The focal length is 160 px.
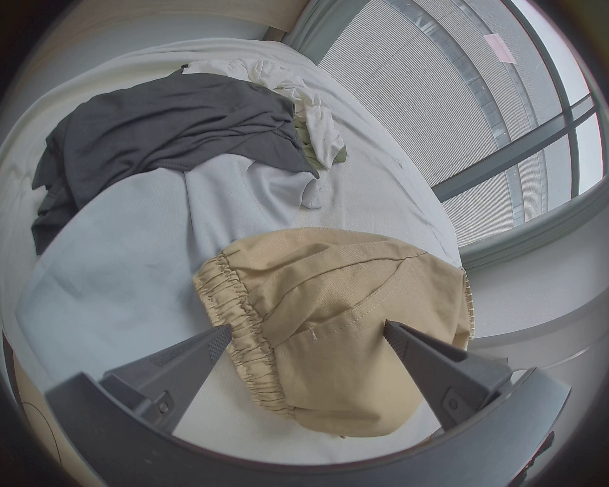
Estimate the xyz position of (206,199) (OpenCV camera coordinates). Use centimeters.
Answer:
(-8.4, -3.8, 12.6)

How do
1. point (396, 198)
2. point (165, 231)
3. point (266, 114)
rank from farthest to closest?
point (396, 198)
point (266, 114)
point (165, 231)

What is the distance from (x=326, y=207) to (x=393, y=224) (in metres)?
0.21

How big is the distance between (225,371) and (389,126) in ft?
4.66

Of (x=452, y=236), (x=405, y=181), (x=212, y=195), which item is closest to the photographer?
(x=212, y=195)

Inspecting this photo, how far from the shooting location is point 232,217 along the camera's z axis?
0.14 m

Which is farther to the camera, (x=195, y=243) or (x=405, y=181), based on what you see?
(x=405, y=181)

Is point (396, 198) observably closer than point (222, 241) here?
No

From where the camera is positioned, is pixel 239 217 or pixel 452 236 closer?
pixel 239 217

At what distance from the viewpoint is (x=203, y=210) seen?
123 millimetres

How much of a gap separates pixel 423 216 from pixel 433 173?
0.92 meters

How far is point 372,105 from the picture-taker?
853 millimetres

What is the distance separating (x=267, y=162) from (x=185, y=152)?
9.3 centimetres

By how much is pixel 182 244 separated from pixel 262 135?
0.499ft

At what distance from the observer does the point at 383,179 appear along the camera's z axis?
42.8 cm

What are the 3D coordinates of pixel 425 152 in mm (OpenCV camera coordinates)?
(921, -693, 969)

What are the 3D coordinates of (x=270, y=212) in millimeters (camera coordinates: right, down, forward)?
(-39, -36, 186)

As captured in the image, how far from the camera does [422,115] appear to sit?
0.78 m

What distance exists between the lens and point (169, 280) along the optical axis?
10.0cm

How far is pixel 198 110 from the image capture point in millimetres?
119

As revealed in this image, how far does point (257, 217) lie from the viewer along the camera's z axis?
0.16 meters

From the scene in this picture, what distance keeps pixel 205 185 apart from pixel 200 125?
0.07 meters

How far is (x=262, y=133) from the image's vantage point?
173 mm
